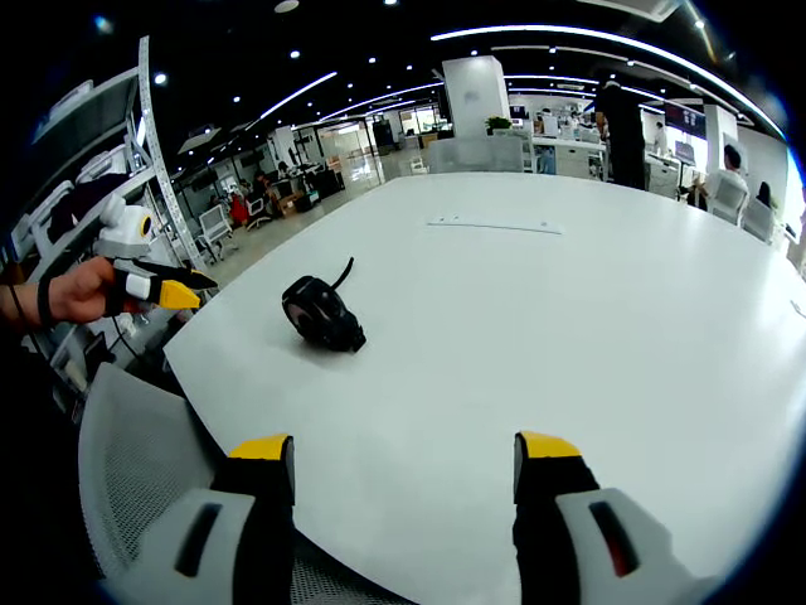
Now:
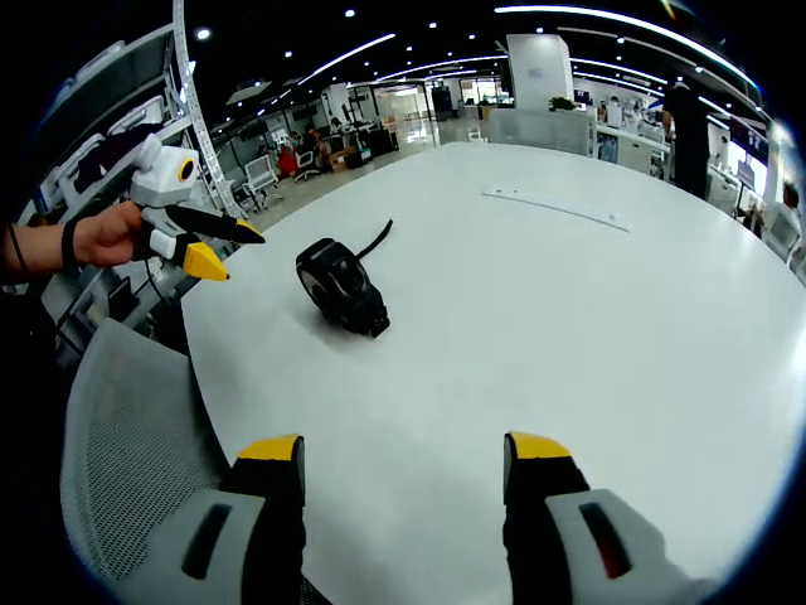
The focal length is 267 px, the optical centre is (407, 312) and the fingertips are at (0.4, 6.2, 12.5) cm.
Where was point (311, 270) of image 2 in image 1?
[298, 302]
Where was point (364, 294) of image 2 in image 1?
[342, 318]
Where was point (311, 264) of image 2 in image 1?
[297, 297]
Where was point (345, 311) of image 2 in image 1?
[328, 333]
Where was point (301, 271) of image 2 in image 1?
[288, 305]
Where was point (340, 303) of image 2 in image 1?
[324, 326]
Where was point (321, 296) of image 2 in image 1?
[306, 324]
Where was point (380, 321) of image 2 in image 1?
[358, 338]
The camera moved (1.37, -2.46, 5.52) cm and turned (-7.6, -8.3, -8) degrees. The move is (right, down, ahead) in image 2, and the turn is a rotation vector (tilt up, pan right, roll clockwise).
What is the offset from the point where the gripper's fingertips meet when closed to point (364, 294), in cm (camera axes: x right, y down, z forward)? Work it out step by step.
In image 1: (342, 318)
Lens distortion: small
Without the rotation = (342, 318) rotated by (7.6, 8.3, 8) degrees = (384, 276)
Shift in x = 384 - 364 = 20 px
Pixels from centre = 384 - 407 = -23 px
Depth = (focal length * move right - pixels from centre * move ahead) / shift = (267 * 1.37 - (-23) * 5.52) / 20 = (365.79 - (-126.96)) / 20 = 492.75 / 20 = 24.6 cm
Right of the camera = (x - centre x) * depth / focal length = (364 - 407) * 24.6 / 267 = -4.0 cm
Down from the camera = (y - centre y) * depth / focal length = (294 - 312) * 24.6 / 267 = -1.7 cm
From the fingertips = (right, down, depth) - fingertips = (-4.0, -1.7, 24.6) - (0.4, 6.2, 12.5) = (-4.4, -7.9, 12.1) cm
Between the fingers? no
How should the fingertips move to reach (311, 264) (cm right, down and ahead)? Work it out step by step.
In image 1: (297, 297)
Lens distortion: too large to triangulate
Estimated depth ≈ 23.7 cm
Right of the camera ≈ -9.0 cm
Down from the camera ≈ -4.5 cm
From the fingertips = (right, down, depth) - fingertips = (-9.0, -4.5, 23.7) - (0.4, 6.2, 12.5) = (-9.4, -10.7, 11.2) cm
Between the fingers? no
